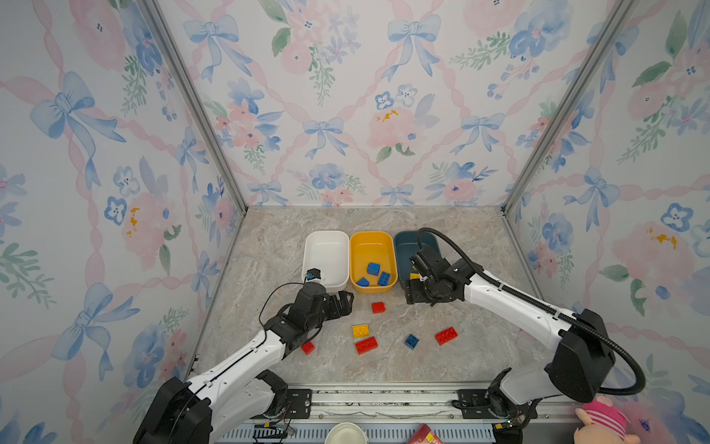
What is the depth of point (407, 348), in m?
0.848
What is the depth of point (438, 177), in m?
1.149
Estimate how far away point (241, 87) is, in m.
0.870
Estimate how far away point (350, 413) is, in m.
0.745
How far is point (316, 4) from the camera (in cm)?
72.5
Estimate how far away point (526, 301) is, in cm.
49.4
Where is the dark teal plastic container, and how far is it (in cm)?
(408, 243), 109.4 cm
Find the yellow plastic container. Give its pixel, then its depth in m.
(379, 248), 1.081 m
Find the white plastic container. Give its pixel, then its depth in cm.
(328, 251), 109.3 cm
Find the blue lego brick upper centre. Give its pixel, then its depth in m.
(384, 278), 0.986 m
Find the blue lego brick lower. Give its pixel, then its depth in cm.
(373, 269), 101.2 cm
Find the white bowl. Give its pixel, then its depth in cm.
(335, 435), 61.5 cm
